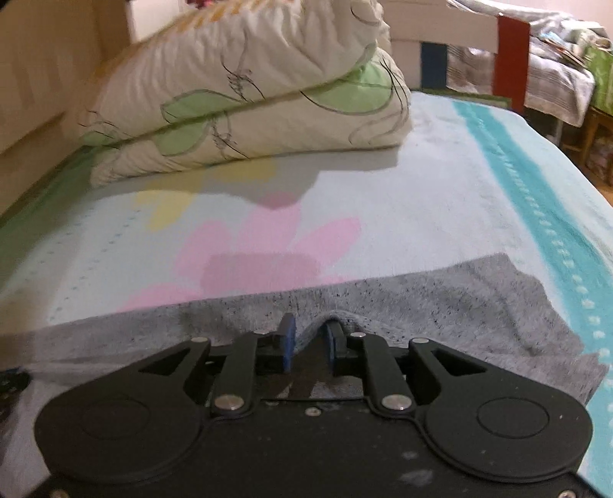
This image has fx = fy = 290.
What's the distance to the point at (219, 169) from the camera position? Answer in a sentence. Its depth is about 39.1 cm.
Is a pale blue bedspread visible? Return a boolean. True
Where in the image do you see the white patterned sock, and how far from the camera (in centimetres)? I can't tell, because I don't see any white patterned sock.
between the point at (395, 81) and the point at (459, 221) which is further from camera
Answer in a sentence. The point at (395, 81) is the more distant one.
